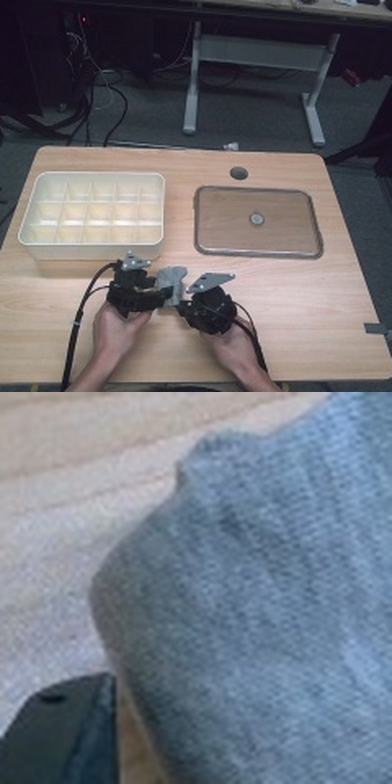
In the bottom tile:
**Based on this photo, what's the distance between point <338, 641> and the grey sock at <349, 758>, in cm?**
1.2cm

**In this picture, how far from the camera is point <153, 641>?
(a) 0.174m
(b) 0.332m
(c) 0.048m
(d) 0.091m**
d

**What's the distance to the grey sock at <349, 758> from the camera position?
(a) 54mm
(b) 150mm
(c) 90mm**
c

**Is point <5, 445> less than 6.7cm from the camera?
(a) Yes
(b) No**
b

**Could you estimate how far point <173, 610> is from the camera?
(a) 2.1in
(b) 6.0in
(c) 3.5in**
c

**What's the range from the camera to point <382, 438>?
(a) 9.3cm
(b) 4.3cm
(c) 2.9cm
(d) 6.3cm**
a

